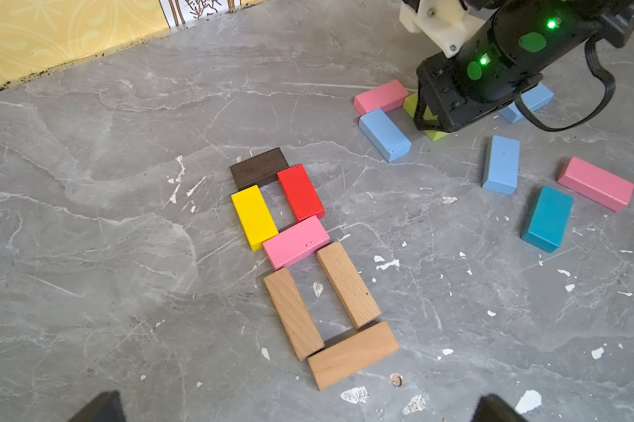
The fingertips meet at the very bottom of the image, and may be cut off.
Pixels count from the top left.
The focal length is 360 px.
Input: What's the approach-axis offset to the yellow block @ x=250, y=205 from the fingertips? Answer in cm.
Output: 26.8cm
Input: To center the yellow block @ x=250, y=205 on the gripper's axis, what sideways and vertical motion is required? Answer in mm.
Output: 41mm to the left and 75mm down
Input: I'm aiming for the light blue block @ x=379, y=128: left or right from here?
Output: Right
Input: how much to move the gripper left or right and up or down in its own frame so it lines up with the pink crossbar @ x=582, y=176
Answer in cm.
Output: 29.6cm to the right and 4.9cm down
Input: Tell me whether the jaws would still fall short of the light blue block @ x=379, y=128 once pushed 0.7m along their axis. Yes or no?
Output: No
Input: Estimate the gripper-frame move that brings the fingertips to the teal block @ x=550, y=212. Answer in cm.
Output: 25.1cm to the right, 7.2cm down and 24.6cm forward
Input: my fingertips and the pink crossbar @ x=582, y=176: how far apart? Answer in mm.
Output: 408mm
